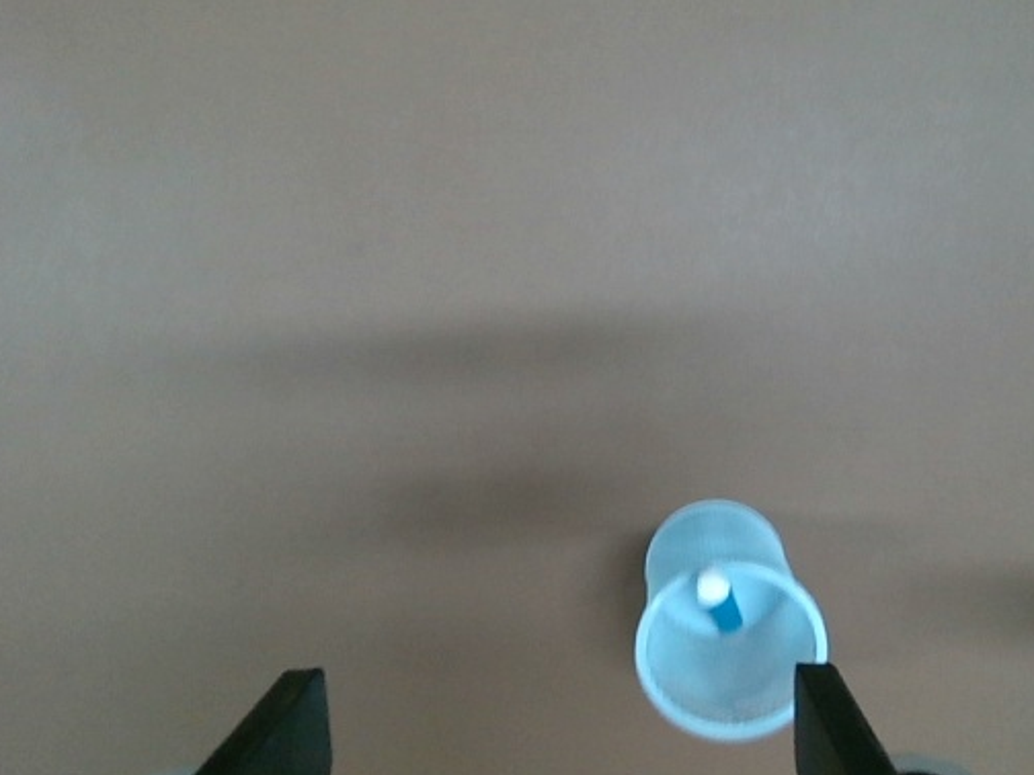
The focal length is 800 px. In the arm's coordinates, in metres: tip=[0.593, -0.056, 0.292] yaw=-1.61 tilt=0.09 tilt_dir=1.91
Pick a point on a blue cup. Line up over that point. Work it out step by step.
Blue cup: pixel (729, 648)
Where the gripper would land: (632, 421)
Error right in the image ≈ 0.055 m
Error up in the image ≈ -0.128 m
Image right, in the arm's axes = (cos(yaw), sin(yaw)) = (cos(-1.61), sin(-1.61)) = (-0.039, -0.999)
Image up, in the arm's axes = (-sin(yaw), cos(yaw)) = (0.999, -0.039)
Move = error right * image right + error up * image up = 0.055 * (-0.039, -0.999) + (-0.128) * (0.999, -0.039) = (-0.130, -0.050) m
Target = tip + move = (0.593, -0.056) + (-0.130, -0.050) = (0.463, -0.106) m
Distance to move = sqrt((-0.130)^2 + (-0.050)^2) = 0.139 m
Lined up already (within 0.02 m)? 0.139 >= 0.02, so no
